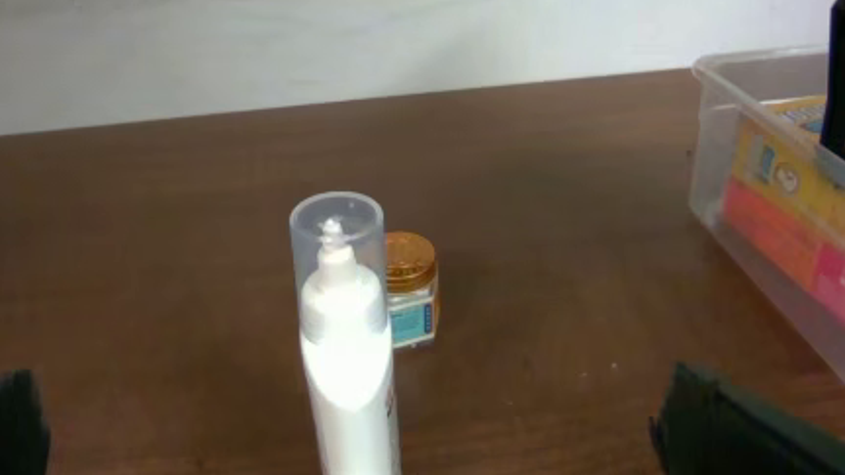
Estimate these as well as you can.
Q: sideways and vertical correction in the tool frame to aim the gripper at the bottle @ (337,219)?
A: Left 0.5 cm, then down 2.4 cm.
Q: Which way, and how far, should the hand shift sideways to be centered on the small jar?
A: Right 2.6 cm.
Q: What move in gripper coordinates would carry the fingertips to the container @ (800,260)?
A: Right 22.3 cm, then down 10.5 cm, then forward 19.4 cm.
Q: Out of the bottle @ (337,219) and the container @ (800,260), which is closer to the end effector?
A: The bottle.
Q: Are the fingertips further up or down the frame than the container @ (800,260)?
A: Down.
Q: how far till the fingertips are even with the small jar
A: 19.8 cm.
